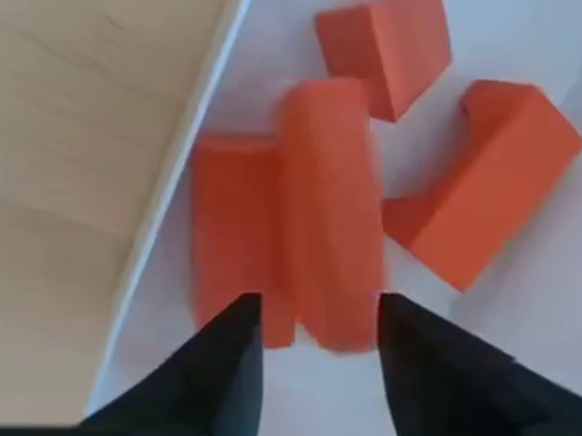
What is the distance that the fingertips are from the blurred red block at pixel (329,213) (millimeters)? 32
